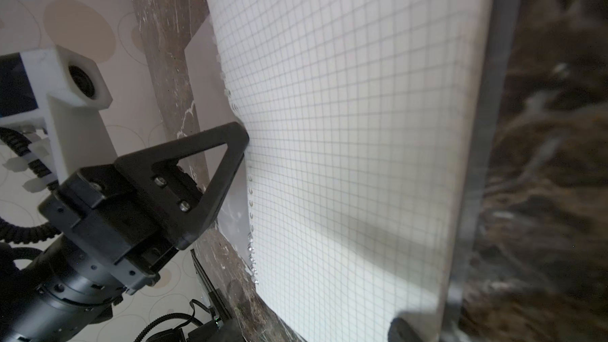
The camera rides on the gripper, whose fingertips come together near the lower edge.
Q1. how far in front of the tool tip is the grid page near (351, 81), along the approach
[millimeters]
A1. Approx. 31 mm

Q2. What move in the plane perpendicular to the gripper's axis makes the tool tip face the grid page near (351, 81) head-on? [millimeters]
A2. 13 mm to the right; 87 mm up

